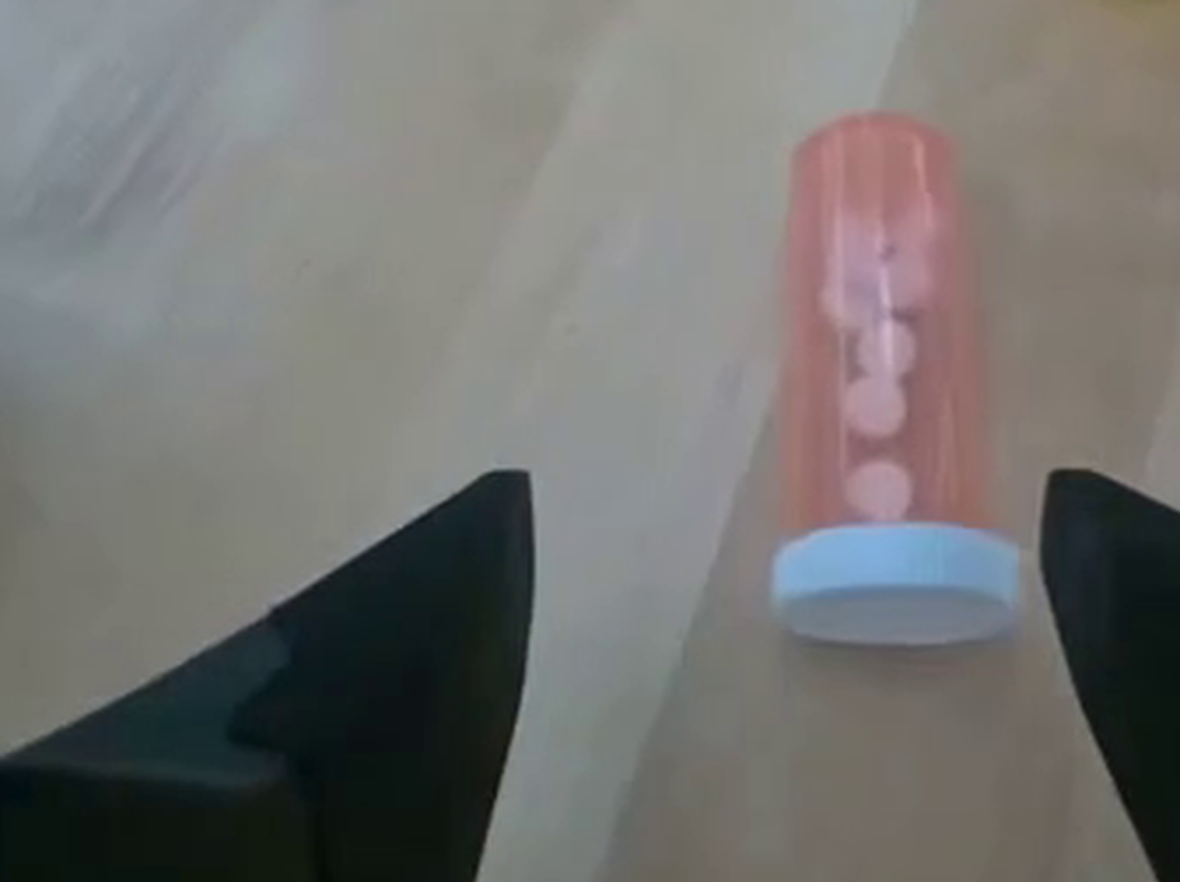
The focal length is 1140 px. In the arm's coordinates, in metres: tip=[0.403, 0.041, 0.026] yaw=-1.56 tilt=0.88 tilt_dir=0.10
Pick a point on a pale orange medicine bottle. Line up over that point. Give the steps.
Pale orange medicine bottle: at (898, 561)
Where the gripper would land: (801, 577)
Offset right in the image ~ 0.010 m
Offset up in the image ~ 0.000 m
Image right, in the arm's axes = (cos(yaw), sin(yaw)) = (cos(-1.56), sin(-1.56)) = (0.011, -1.000)
Image up, in the arm's axes = (-sin(yaw), cos(yaw)) = (1.000, 0.011)
Move = offset right * image right + offset up * image up = 0.010 * (0.011, -1.000) + 0.000 * (1.000, 0.011) = (0.000, -0.010) m
Goal = tip + move = (0.403, 0.041) + (0.000, -0.010) = (0.403, 0.031) m
Distance to move = sqrt(0.000**2 + (-0.010)**2) = 0.010 m
Lined up to begin with (within 0.02 m)? 0.010 < 0.02, so yes
